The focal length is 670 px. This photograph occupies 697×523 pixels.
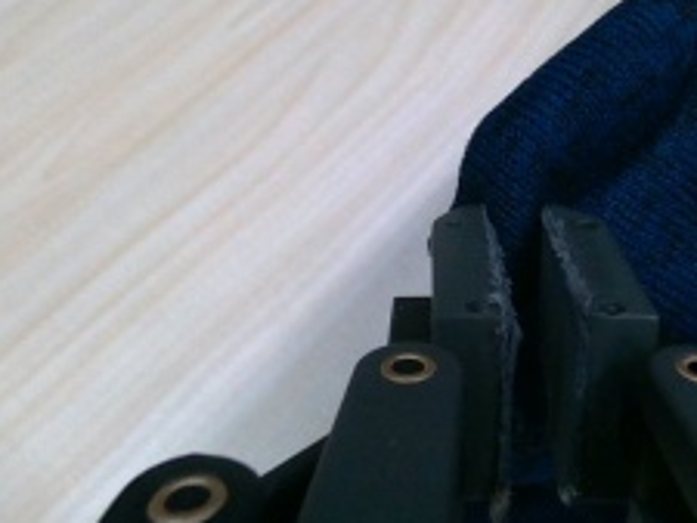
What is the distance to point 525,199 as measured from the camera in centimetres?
9.3

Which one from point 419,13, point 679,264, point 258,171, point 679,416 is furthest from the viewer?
point 419,13

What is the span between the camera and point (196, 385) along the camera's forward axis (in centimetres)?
23.0

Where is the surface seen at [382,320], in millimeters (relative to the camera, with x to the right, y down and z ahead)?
(12, 20, 229)

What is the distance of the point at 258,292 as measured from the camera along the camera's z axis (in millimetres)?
242

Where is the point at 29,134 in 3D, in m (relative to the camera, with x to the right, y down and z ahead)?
(-0.127, -0.052, 0.290)

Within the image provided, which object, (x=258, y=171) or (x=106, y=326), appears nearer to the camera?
(x=106, y=326)

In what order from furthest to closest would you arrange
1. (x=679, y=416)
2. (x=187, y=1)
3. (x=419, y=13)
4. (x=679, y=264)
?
(x=187, y=1), (x=419, y=13), (x=679, y=264), (x=679, y=416)

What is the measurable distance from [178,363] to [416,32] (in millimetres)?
168

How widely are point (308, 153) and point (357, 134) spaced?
0.82 inches

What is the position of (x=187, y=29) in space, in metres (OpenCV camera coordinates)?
(-0.071, -0.104, 0.308)

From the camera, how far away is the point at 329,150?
26.5 centimetres

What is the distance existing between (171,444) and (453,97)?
16.4cm

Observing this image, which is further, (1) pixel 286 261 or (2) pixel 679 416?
(1) pixel 286 261

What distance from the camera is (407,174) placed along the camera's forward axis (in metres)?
0.26

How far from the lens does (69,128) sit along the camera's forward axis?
0.949 feet

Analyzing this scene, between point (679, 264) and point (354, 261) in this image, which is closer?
point (679, 264)

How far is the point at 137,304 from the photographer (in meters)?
0.25

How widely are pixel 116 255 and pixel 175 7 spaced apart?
0.13 meters

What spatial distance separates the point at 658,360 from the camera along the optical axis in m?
0.07

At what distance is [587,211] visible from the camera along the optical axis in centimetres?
9.2

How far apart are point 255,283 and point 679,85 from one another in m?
0.17

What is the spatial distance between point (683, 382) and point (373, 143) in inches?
8.24
